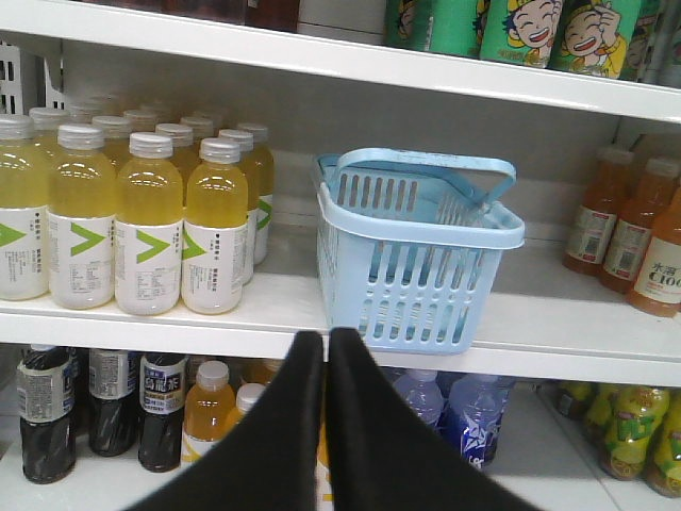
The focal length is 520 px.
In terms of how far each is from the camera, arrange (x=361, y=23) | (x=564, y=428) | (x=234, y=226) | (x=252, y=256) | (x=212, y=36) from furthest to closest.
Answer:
(x=564, y=428), (x=361, y=23), (x=252, y=256), (x=234, y=226), (x=212, y=36)

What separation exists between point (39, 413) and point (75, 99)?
17.37 inches

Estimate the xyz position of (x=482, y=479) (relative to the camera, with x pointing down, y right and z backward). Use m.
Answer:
(0.030, 0.019, -0.065)

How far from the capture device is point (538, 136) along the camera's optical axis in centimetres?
86.2

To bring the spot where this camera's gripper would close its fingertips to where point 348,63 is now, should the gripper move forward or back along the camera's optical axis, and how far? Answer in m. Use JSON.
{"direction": "forward", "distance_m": 0.340}

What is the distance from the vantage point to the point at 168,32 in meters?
0.441

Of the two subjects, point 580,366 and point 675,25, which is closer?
point 580,366

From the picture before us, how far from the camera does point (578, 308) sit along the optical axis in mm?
713

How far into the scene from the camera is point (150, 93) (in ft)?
2.606

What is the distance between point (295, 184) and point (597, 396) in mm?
618

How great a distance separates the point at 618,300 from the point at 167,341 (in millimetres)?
614

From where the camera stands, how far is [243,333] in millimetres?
552

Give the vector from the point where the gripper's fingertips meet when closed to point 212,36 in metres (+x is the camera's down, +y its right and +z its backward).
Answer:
(-0.198, -0.097, -0.325)

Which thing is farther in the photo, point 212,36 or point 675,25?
point 675,25

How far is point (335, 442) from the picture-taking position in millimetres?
96

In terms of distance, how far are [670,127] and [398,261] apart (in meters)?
0.642

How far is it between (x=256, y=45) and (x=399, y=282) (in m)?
0.251

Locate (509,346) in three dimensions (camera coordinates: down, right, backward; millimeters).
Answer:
(125, 204, -596)

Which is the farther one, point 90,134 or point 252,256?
point 252,256

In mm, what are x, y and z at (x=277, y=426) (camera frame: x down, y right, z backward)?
(28, -7, -78)

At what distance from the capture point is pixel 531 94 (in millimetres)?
482

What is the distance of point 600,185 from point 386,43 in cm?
39.5

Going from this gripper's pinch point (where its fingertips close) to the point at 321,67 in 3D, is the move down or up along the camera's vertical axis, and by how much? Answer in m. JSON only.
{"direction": "up", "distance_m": 0.177}

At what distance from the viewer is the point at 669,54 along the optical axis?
80.2cm

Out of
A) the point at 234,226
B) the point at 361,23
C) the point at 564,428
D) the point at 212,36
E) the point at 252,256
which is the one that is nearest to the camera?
the point at 212,36

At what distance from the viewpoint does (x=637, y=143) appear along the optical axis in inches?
32.55

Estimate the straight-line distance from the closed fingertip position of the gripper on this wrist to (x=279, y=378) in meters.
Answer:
0.029
